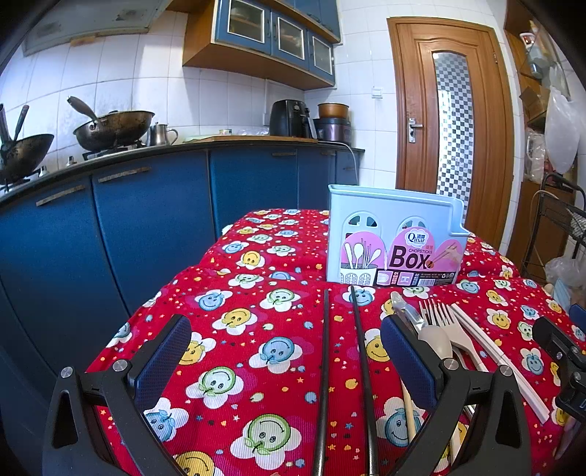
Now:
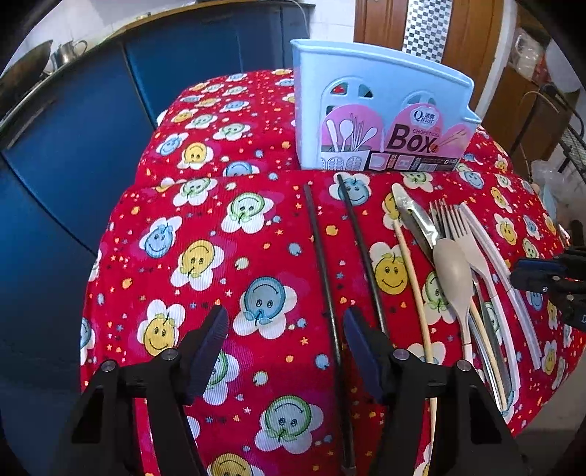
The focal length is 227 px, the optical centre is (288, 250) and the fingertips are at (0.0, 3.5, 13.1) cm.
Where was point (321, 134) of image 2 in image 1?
[341, 254]
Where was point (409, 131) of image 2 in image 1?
[405, 250]
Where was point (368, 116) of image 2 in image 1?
[374, 240]
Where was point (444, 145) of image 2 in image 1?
[438, 260]
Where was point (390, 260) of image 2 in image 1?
[380, 339]
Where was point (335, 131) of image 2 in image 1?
[350, 252]
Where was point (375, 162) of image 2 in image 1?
[381, 279]
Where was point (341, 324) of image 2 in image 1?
[332, 374]
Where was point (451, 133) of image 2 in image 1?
[443, 249]
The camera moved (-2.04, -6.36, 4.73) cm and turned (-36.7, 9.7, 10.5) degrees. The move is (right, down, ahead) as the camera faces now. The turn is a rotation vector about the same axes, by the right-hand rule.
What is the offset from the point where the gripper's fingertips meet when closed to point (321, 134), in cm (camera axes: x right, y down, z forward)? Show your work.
Same point in image 1: (341, 254)
Lens distortion: too large to triangulate
Estimated depth ≈ 15.8 cm
Right of the camera ≈ 2.6 cm
Down from the camera ≈ -9.0 cm
From the fingertips = (right, down, depth) - fingertips = (2.6, -9.0, 15.8) - (0.0, 3.5, 13.1) = (2.6, -12.5, 2.7) cm
Between the fingers? no
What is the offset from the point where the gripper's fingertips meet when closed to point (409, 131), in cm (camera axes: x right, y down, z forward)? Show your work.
Same point in image 1: (405, 250)
Lens distortion: too large to triangulate
Estimated depth ≈ 15.0 cm
Right of the camera ≈ 10.1 cm
Down from the camera ≈ -10.0 cm
From the fingertips = (right, down, depth) - fingertips = (10.1, -10.0, 15.0) - (0.0, 3.5, 13.1) = (10.1, -13.5, 1.9) cm
Between the fingers? no
